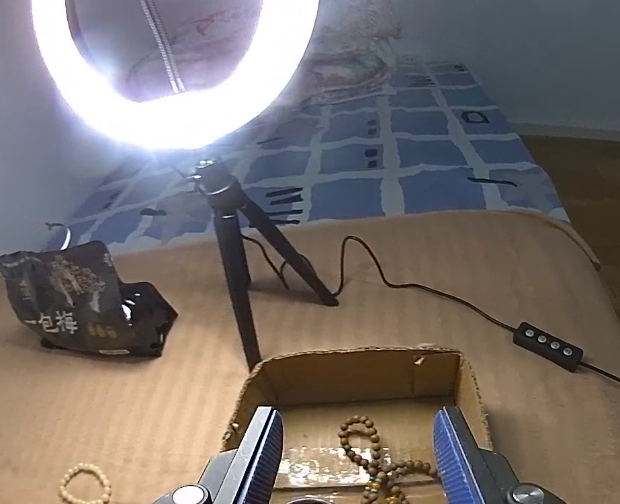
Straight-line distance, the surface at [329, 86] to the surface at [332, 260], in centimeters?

68.4 centimeters.

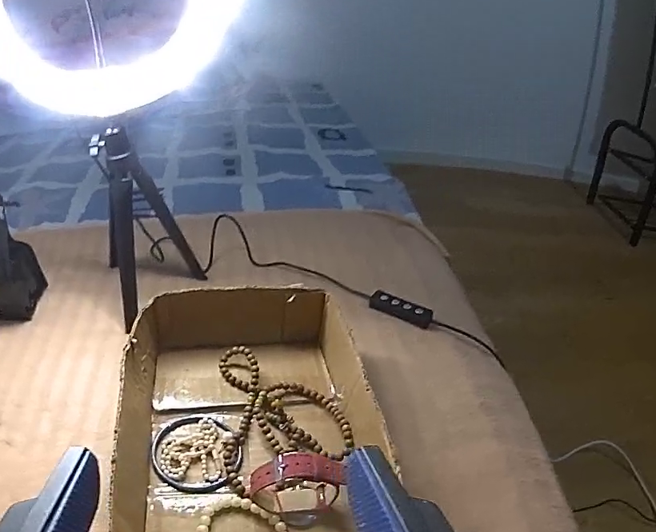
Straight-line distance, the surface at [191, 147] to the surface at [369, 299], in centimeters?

59.2 centimeters.

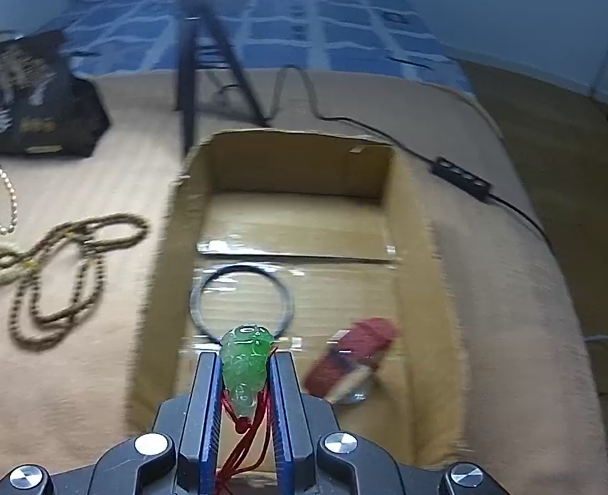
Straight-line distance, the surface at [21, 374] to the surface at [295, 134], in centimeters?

28.4 centimeters.

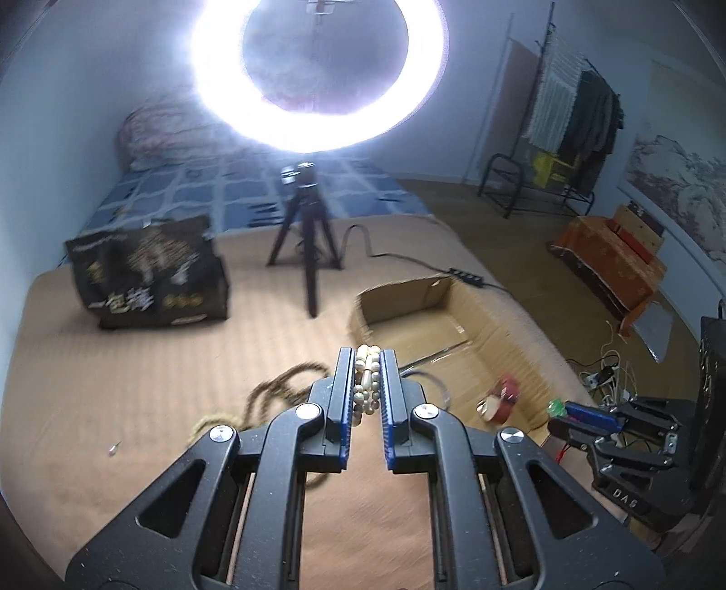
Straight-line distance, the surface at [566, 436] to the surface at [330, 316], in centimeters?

32.1 centimeters.

